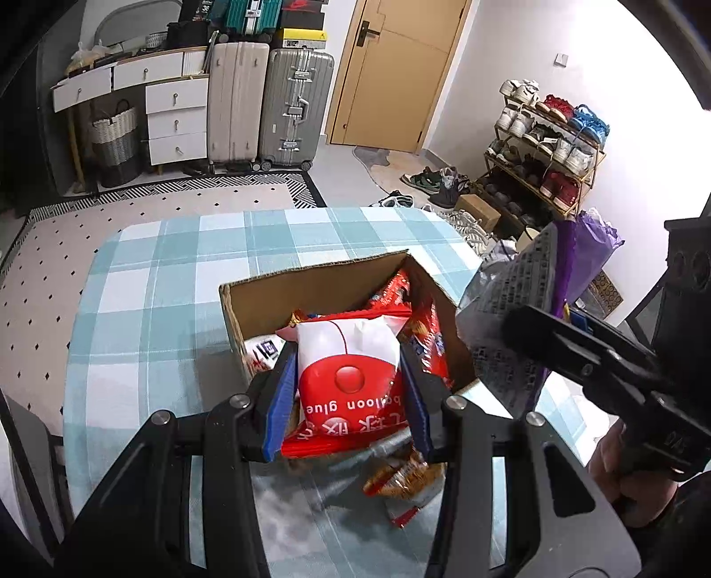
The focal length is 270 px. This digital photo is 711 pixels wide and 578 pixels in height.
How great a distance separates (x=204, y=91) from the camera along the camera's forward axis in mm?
965

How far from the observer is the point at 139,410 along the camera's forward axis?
0.196 meters

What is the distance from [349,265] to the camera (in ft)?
0.860

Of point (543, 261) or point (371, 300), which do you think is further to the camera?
point (371, 300)

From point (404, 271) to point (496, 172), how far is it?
1.671m

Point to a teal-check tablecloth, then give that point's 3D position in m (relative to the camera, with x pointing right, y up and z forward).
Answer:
(169,285), at (-0.238, -0.005, 0.310)

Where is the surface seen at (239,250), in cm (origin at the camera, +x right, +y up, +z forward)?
(-16.1, 4.6, 38.4)

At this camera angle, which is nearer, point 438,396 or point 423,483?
point 438,396

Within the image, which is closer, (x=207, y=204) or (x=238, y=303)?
(x=238, y=303)

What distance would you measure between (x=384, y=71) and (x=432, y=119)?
0.666 m

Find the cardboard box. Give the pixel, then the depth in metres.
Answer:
(311,278), 0.251 metres

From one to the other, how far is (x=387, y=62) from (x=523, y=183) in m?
1.309

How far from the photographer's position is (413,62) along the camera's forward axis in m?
1.576

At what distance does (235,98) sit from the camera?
106.8 centimetres

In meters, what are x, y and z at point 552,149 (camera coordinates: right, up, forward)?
(1.063, 0.686, 1.002)

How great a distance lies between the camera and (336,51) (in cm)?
137.9

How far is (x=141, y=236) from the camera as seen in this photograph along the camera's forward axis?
352 mm

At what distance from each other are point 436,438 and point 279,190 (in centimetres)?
141.5

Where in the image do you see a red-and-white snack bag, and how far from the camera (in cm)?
(346, 378), 10.3 cm

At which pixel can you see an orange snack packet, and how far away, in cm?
[404,480], 17.0 cm

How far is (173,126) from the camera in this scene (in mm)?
1026
